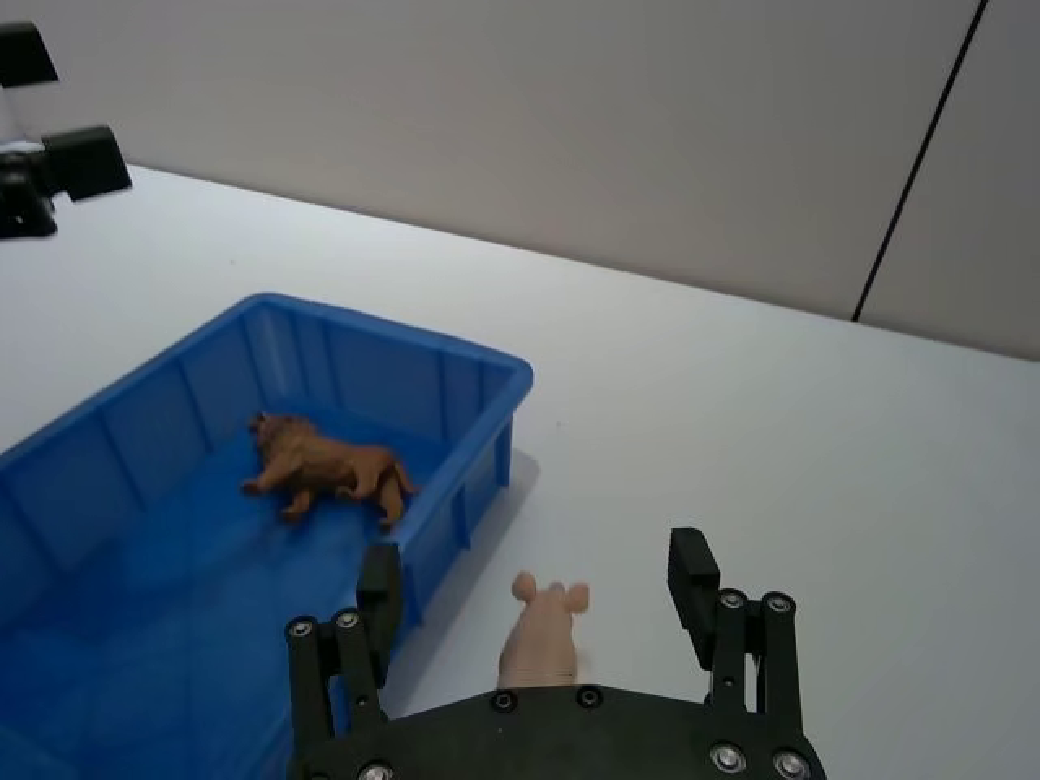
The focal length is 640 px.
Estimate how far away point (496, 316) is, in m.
0.500
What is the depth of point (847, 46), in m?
0.415
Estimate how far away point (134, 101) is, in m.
0.680
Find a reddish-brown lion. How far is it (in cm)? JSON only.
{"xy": [327, 463], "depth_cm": 32.9}
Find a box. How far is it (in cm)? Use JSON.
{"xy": [483, 368], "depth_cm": 33.3}
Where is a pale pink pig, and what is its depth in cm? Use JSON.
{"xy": [540, 636], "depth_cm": 23.5}
